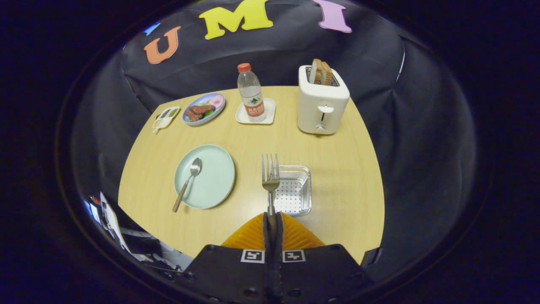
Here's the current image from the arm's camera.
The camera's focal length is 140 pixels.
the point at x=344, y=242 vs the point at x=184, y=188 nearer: the point at x=344, y=242
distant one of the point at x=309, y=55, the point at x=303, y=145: the point at x=309, y=55
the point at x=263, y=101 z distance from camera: 0.49 metres
